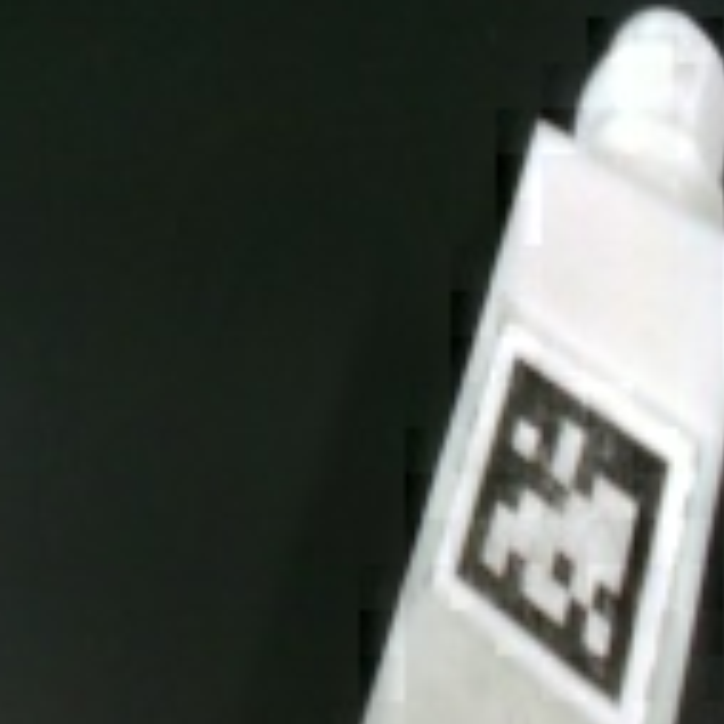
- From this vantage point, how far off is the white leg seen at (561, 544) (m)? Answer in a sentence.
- The range from the camera to the white leg seen at (561, 544) is 0.107 m.
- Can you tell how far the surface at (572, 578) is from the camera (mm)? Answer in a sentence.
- The surface at (572, 578) sits 105 mm from the camera.
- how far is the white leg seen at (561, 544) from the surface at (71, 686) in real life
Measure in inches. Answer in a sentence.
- The straight-line distance between the surface at (71, 686) and the white leg seen at (561, 544) is 2.8 in.
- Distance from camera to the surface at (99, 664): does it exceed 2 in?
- yes
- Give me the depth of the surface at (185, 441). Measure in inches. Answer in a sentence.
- Relative to the camera, the surface at (185, 441) sits at a depth of 5.7 in.
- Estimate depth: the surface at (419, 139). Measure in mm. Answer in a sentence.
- The camera is separated from the surface at (419, 139) by 165 mm.
